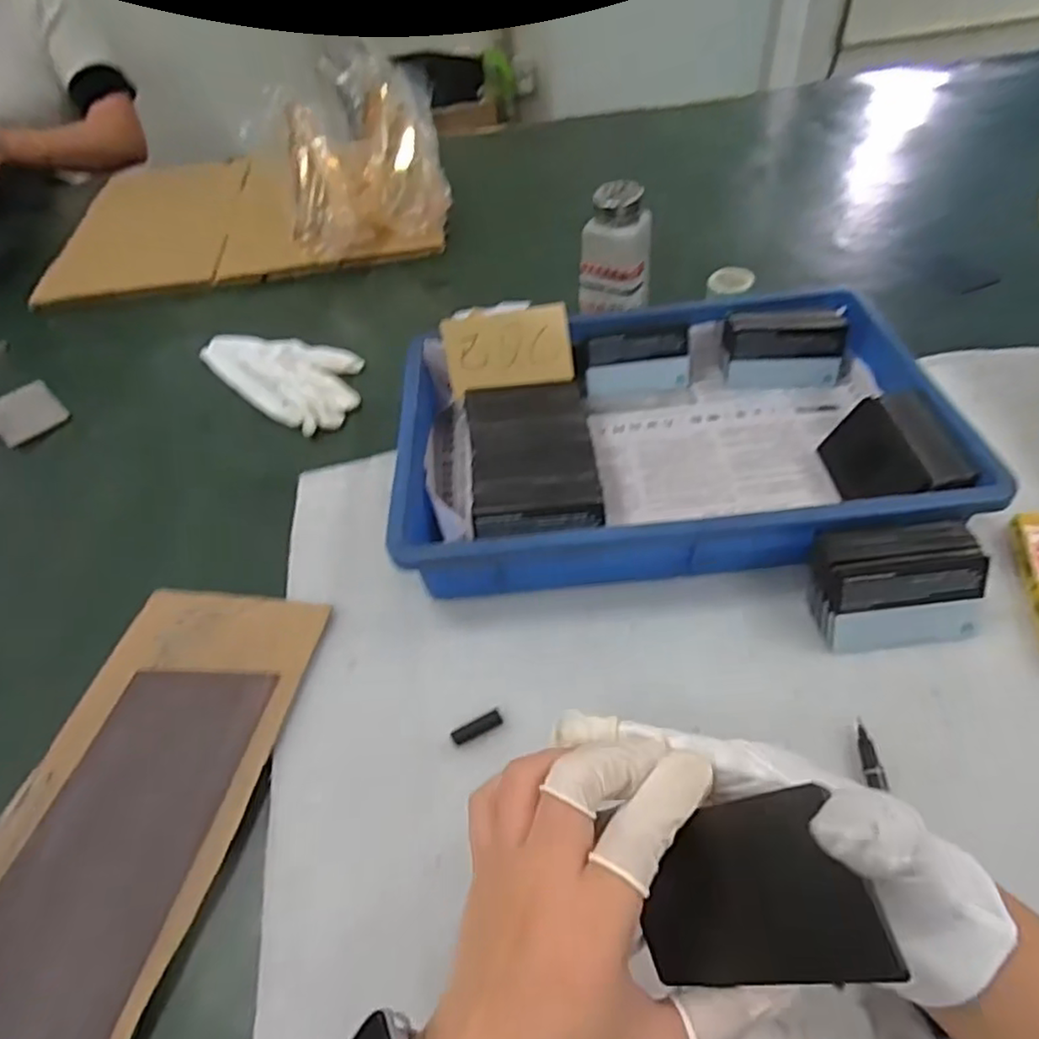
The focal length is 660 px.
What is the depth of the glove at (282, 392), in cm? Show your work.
Endpoints: (200, 359), (358, 392)
Real size ≈ 15.3 cm
Apparent size = √((358 − 200)² + (392 − 359)²) = 161 px
Depth = focal length × real size / apparent size = 660 × 15.3 / 161 = 62.7 cm
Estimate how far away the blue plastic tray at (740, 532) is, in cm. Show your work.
Endpoints: (385, 540), (1012, 473)
Real size ≈ 45.8 cm
Apparent size = √((1012 − 385)² + (540 − 473)²) = 631 px
Depth = focal length × real size / apparent size = 660 × 45.8 / 631 = 47.9 cm
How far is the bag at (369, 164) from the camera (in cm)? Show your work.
Endpoints: (359, 42), (359, 252)
Real size ≈ 24.8 cm
Apparent size = 252 − 42 = 210 px
Depth = focal length × real size / apparent size = 660 × 24.8 / 210 = 77.9 cm
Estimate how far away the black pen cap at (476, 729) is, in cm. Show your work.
Endpoints: (451, 741), (502, 715)
Real size ≈ 3.2 cm
Apparent size = √((502 − 451)² + (741 − 715)²) = 57 px
Depth = focal length × real size / apparent size = 660 × 3.2 / 57 = 37.1 cm
